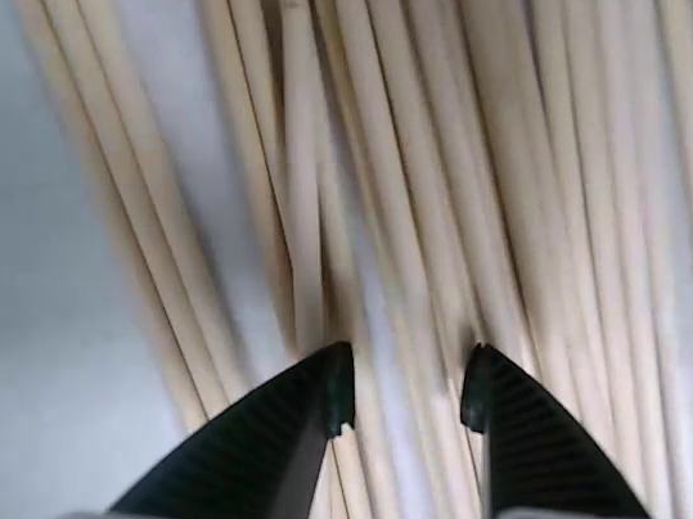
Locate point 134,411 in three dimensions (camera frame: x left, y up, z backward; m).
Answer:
(0.050, -0.036, -0.140)

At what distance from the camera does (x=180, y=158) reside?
0.125 meters

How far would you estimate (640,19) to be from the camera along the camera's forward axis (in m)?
0.114

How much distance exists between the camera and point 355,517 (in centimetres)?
14.1

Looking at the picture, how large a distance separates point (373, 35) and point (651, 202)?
0.070 metres

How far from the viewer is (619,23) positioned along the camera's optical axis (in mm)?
115

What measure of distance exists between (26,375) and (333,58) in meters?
0.099

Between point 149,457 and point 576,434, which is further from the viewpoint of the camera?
point 149,457

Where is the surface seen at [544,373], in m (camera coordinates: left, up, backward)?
(-0.048, -0.027, -0.137)

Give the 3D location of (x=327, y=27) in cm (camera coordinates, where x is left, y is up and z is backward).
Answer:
(0.4, 4.6, -11.6)

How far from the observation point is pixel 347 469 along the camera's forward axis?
0.138 m

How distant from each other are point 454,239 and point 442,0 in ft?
0.160

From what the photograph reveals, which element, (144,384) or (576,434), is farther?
(144,384)

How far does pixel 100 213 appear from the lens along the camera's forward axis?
127mm

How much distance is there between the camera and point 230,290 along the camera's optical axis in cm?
13.3

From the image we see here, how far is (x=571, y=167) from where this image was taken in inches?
4.83

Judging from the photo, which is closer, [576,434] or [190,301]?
[576,434]

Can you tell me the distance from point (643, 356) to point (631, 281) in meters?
0.019

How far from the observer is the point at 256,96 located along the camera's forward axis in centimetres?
12.0

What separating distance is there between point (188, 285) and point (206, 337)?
13 mm

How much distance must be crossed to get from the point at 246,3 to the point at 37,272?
0.073m
